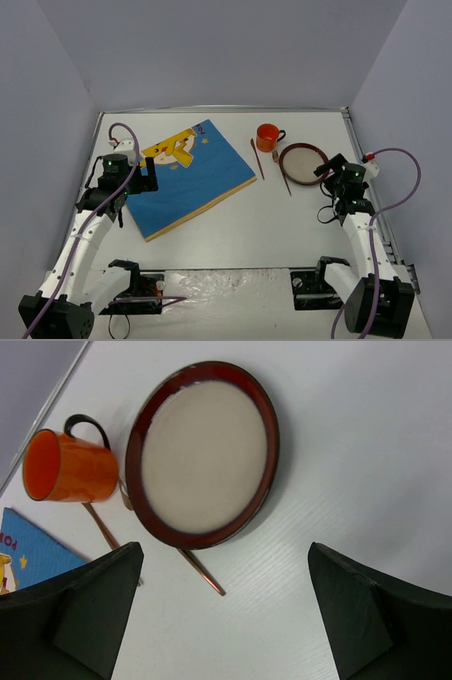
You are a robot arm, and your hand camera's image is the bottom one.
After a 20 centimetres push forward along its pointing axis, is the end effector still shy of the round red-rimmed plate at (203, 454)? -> No.
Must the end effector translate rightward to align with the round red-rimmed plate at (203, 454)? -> No.
